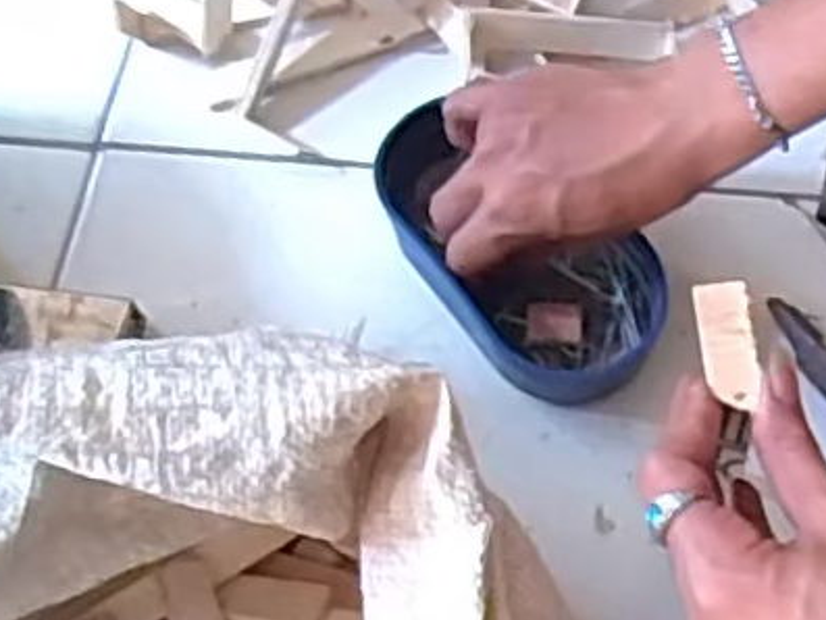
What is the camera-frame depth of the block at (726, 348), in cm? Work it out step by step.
Edge pixels: (722, 280), (744, 415)
Actual span parallel to the image plane ≈ 5.0 cm
Span in the image = sqrt((744 - 722)^2 + (415 - 280)^2) = 137 px
Focal length ≈ 1260 px
Distance = focal length * actual span / span in the image = 1260 * 5.0 / 137 = 46.0 cm
